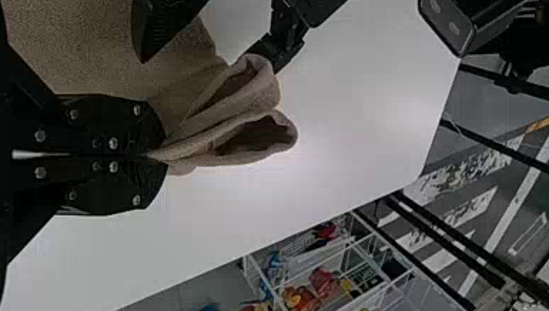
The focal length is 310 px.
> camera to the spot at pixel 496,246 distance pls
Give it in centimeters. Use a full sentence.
The spot at pixel 496,246 has a depth from the camera of 569 centimeters.
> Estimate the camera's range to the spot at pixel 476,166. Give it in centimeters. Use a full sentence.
The spot at pixel 476,166 lies at roughly 327 centimeters from the camera.
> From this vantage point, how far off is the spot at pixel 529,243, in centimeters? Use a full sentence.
The spot at pixel 529,243 lies at roughly 717 centimeters from the camera.
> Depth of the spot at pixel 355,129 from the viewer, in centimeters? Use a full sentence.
In this image, the depth of the spot at pixel 355,129 is roughly 54 centimeters.
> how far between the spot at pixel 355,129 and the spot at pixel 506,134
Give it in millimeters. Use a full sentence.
The 3D distance between the spot at pixel 355,129 and the spot at pixel 506,134 comes to 3538 millimeters.
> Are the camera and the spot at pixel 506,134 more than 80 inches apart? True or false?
true
